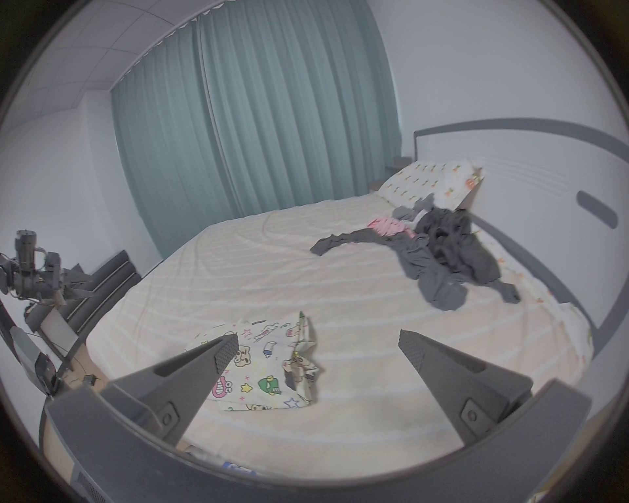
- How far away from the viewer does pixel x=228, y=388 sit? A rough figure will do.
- Its depth is about 10 inches.
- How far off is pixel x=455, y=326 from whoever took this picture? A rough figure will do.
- The depth is 11 inches.
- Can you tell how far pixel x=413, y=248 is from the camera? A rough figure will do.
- About 19 inches from the camera.
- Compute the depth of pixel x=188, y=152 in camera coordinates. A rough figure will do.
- It's about 54 inches away.
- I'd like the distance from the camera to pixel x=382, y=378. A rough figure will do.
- Around 10 inches.
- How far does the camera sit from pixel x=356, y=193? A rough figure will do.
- Pixel x=356, y=193 sits about 65 inches away.
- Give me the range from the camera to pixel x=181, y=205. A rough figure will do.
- It's 66 inches away.
